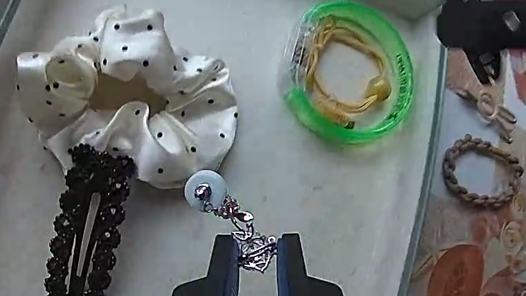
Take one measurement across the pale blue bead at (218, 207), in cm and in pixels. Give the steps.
Physical span ≈ 3.8 cm
Endpoints: (191, 177), (269, 264)
Span in the image = √((269 - 191)² + (264 - 177)²) = 117 px
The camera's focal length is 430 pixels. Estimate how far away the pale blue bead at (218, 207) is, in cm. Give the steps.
Distance from the camera = focal length × physical span / span in the image = 430 × 3.8 / 117 = 14.0 cm
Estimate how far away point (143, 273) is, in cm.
18.9
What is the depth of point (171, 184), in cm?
18.2
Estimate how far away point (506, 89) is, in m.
0.264
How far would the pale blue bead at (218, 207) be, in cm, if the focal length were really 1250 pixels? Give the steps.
Distance from the camera = focal length × physical span / span in the image = 1250 × 3.8 / 117 = 40.6 cm
